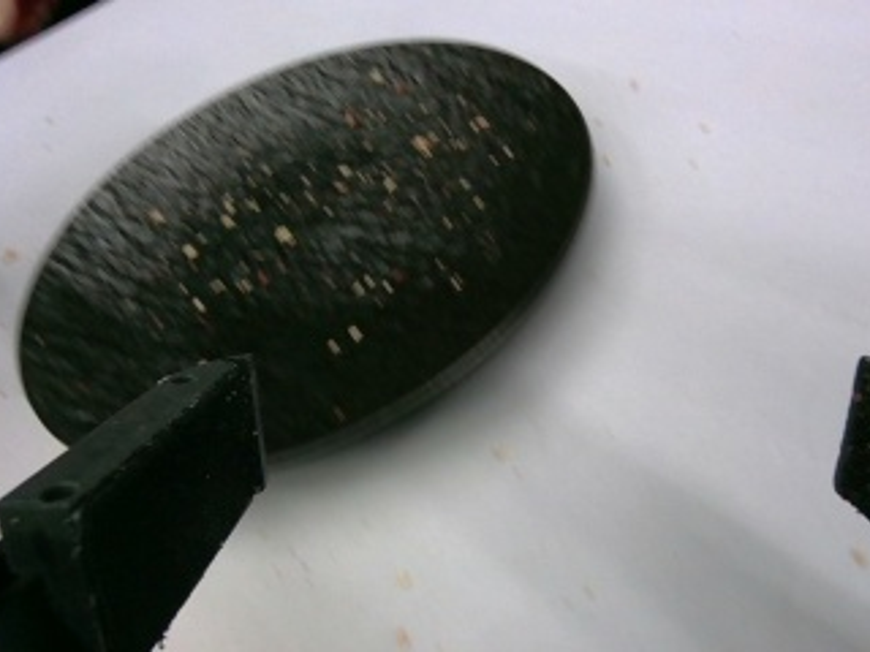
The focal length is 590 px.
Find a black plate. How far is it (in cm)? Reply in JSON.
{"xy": [327, 234], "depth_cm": 21.7}
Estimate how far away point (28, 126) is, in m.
0.358
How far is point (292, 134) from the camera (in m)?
0.259
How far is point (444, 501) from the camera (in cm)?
15.5
